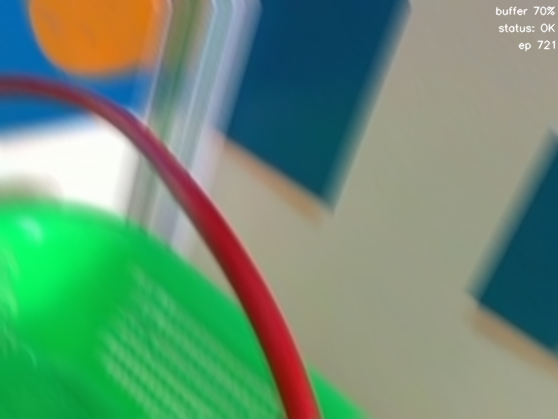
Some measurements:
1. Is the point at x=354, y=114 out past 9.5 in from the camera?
yep
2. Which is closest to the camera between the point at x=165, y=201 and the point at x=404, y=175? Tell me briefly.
That's the point at x=404, y=175.
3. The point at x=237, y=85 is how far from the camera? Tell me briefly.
I'd say 21.0 in.
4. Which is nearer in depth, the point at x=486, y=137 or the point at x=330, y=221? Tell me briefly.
the point at x=486, y=137
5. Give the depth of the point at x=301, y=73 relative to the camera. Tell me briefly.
The point at x=301, y=73 sits about 19.7 in away.
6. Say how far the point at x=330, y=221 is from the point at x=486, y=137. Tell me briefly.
They're about 4.8 in apart.
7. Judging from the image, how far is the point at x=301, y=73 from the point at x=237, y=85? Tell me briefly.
About 2.1 in, straight-line.
